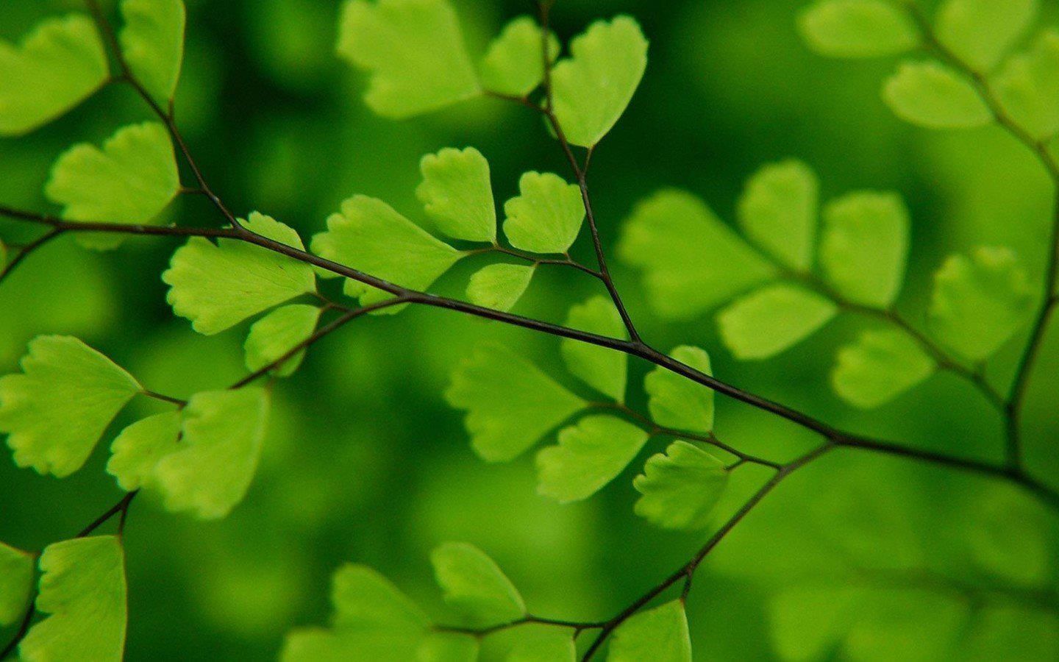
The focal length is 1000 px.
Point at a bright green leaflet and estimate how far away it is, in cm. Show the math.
Location: (688, 255)
Edges: (628, 219), (746, 290)
Apparent size = √((746 - 628)² + (290 - 219)²) = 138 px
True size ≈ 1.3 cm
Distance from the camera = focal length · true size / apparent size = 1000 · 1.3 / 138 = 9.4 cm
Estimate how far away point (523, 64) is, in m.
0.072
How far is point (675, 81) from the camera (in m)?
0.118
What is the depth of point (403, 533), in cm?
11.1
